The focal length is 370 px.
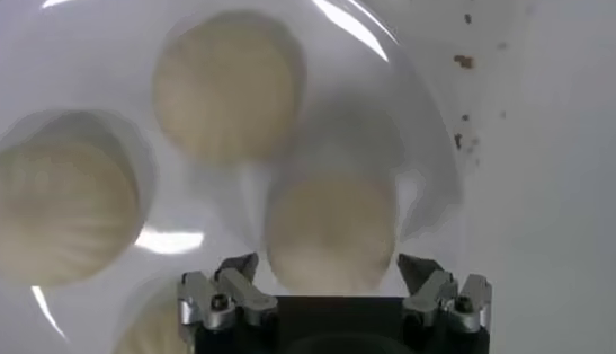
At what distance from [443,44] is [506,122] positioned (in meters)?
0.071

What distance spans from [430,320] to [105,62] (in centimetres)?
24.5

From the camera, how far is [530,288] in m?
0.269

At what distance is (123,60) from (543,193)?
1.004 ft

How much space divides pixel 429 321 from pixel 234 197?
15.3 centimetres

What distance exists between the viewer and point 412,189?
0.254 metres

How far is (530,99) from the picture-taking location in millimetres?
260

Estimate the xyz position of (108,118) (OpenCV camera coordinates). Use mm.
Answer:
(-132, -39, 246)

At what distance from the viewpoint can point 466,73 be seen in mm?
252

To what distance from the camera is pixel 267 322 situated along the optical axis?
148 millimetres

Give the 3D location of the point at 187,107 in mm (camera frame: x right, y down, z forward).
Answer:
(-77, -44, 237)

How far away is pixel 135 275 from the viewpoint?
0.835ft

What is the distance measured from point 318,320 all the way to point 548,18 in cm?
26.1

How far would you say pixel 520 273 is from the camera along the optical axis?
0.267 metres

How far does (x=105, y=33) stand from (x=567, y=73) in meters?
0.320

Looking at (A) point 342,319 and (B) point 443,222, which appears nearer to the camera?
(A) point 342,319

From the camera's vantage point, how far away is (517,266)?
0.872 ft

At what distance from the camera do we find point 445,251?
267 millimetres

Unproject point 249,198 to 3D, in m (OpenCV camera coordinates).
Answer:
(-0.040, 0.015, 0.256)

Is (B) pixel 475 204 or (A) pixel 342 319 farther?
(B) pixel 475 204
